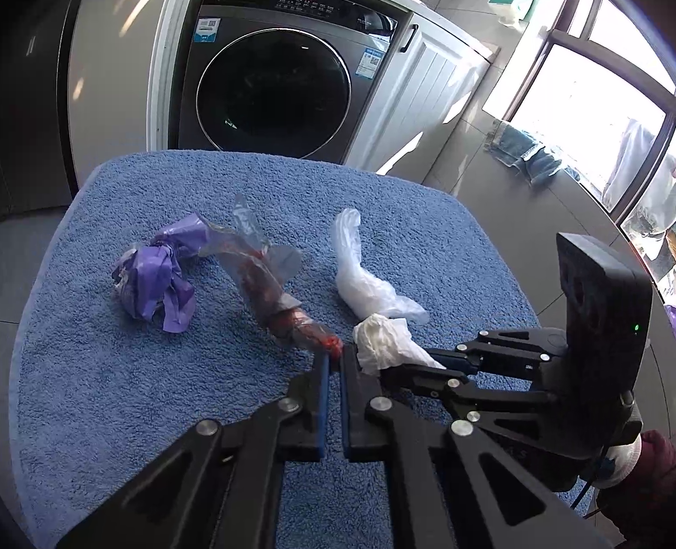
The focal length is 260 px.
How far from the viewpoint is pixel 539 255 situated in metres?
0.63

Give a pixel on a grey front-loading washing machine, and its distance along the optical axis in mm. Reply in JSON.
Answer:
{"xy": [274, 80], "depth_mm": 600}

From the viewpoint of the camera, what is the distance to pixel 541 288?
0.62 meters

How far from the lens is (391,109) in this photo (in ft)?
2.64

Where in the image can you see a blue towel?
[102,380]

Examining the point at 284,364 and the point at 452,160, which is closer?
the point at 284,364

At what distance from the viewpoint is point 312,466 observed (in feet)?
0.40

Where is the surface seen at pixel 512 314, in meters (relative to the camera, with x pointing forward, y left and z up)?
(0.286, -0.228, -0.050)

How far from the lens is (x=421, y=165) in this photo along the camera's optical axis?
1042mm

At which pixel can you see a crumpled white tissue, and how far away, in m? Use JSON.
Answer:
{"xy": [383, 342], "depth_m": 0.155}

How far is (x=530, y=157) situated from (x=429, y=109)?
0.43 meters

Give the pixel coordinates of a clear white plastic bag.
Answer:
(359, 273)

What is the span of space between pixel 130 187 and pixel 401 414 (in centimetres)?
30.6

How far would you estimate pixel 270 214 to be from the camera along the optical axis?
0.24m

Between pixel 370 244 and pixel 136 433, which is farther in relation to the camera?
pixel 370 244

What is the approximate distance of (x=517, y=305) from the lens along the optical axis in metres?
0.30

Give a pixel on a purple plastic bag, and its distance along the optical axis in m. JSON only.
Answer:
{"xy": [156, 277], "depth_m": 0.124}

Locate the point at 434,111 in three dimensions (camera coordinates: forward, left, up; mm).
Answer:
(836, -376, 640)

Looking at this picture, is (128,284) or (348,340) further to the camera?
(348,340)

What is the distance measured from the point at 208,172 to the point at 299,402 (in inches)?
10.62

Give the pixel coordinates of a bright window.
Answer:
(595, 102)

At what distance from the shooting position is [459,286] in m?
0.28

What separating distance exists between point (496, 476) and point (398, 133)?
1058mm
